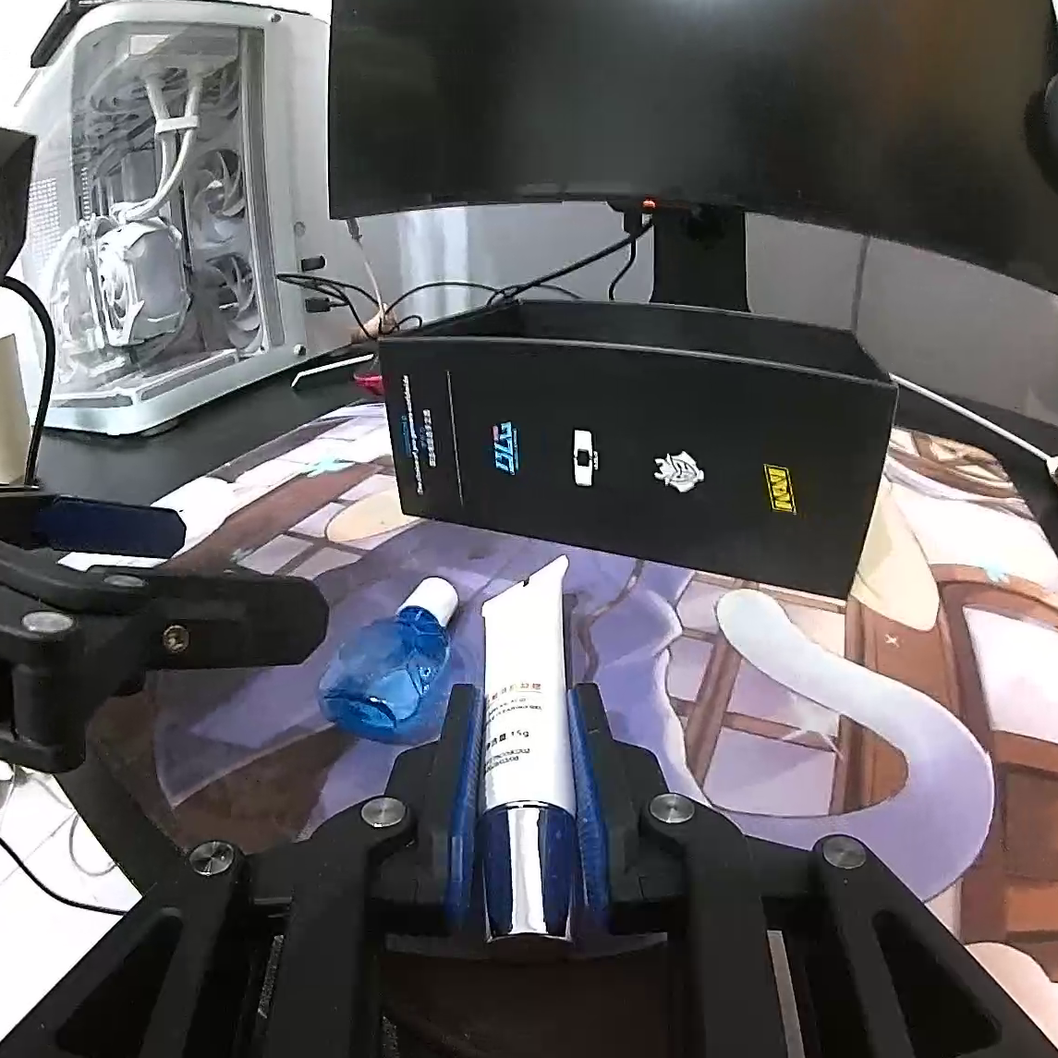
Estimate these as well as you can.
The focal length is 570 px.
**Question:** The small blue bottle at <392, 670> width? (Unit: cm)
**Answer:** In reality, the small blue bottle at <392, 670> is 3.0 centimeters wide.

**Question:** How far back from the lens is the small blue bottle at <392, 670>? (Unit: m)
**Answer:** The distance between the lens and the small blue bottle at <392, 670> is 0.141 meters.

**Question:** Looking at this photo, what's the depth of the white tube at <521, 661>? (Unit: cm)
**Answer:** The camera is separated from the white tube at <521, 661> by 12.5 centimeters.

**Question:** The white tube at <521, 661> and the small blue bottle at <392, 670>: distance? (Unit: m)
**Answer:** The real-world distance between the white tube at <521, 661> and the small blue bottle at <392, 670> is approximately 0.037 meters.

